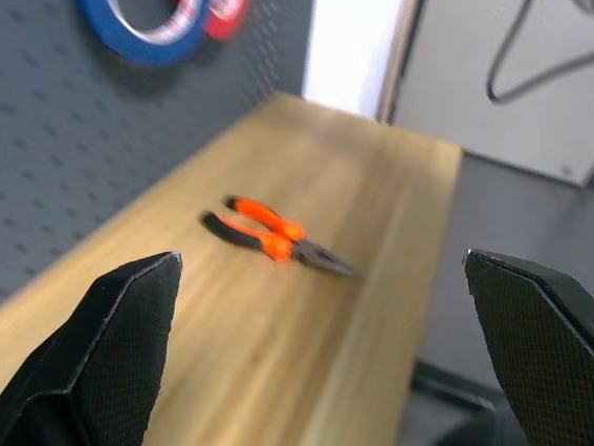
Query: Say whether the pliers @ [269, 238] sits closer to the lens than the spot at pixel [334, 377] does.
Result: No.
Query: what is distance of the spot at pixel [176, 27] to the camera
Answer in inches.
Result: 12.3 inches.
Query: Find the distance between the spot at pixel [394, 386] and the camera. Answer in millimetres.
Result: 296 millimetres.
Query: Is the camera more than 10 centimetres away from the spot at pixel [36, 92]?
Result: Yes.
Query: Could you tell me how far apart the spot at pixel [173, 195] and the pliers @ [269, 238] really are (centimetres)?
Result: 11.8 centimetres.
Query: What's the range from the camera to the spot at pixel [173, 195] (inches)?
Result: 16.4 inches.
